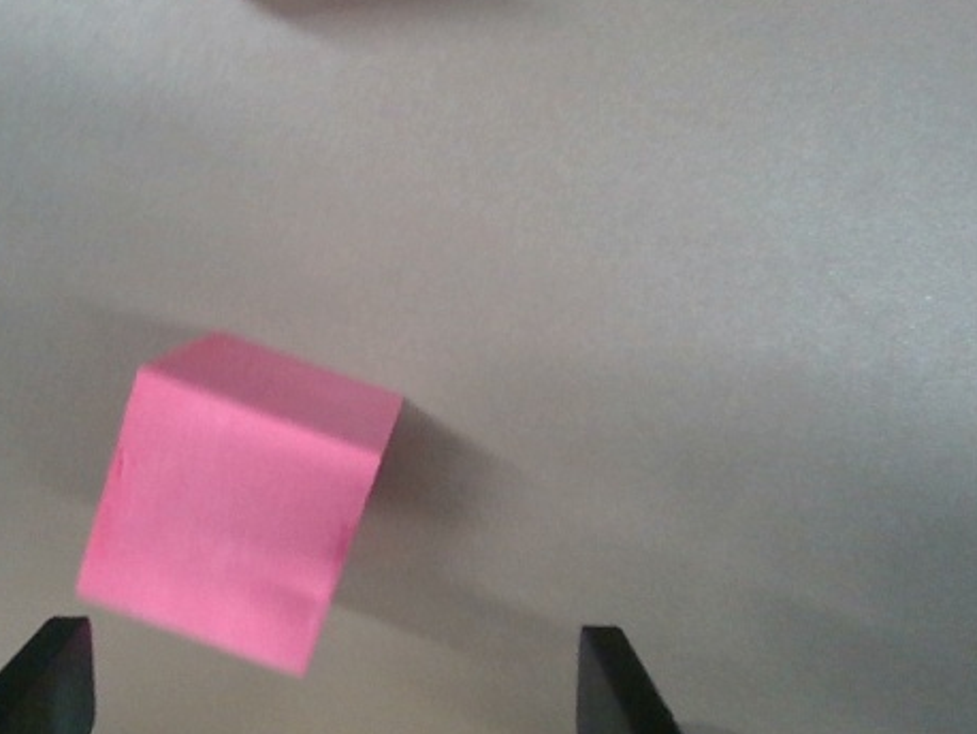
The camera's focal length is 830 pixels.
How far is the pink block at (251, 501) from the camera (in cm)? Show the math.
Real span ≈ 5.7 cm
Endpoints: (116, 453), (351, 537)
Span in pixels = √((351 - 116)² + (537 - 453)²) = 250 px
Distance = focal length × real span / span in pixels = 830 × 5.7 / 250 = 18.9 cm
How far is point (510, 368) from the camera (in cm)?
24.0
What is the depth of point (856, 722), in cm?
25.0
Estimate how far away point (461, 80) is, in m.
0.23
